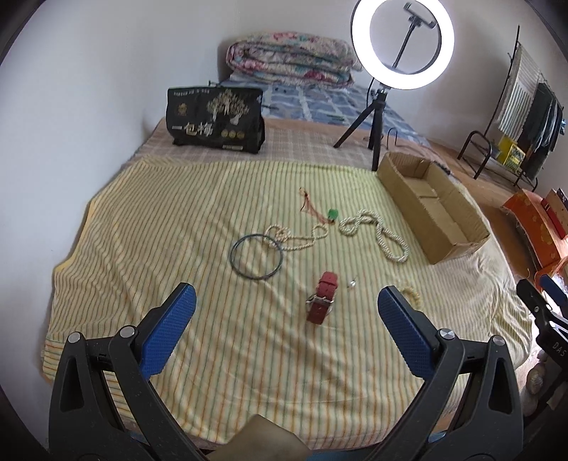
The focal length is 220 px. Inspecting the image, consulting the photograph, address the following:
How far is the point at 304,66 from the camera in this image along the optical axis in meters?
0.97

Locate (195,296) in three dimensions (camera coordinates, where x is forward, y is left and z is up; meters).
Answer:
(0.104, 0.047, -0.038)

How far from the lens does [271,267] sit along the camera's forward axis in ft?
0.95

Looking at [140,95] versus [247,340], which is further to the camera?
[140,95]

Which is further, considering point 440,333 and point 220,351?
point 220,351

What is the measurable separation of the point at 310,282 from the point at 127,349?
0.25 metres

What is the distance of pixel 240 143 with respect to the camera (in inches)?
17.82

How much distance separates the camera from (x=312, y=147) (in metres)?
0.52

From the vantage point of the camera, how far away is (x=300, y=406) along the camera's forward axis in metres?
0.17

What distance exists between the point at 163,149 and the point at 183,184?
0.17 m

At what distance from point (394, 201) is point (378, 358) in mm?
306

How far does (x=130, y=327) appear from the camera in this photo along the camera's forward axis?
63 millimetres

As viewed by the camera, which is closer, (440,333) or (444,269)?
(440,333)

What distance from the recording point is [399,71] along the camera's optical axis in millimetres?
335

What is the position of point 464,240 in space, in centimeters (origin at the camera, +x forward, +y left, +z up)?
(35.2, -38.3, -3.7)

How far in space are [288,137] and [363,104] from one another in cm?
71.8

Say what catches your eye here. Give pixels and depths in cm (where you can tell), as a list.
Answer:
- dark bangle [256, 258]
- red watch [322, 297]: 21.6 cm
- green pendant [332, 214]: 36.4 cm
- thin pearl string [302, 240]
- black printed bag [217, 121]: 42.3 cm
- thick pearl necklace [380, 232]

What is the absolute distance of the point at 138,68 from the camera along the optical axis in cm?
34.6
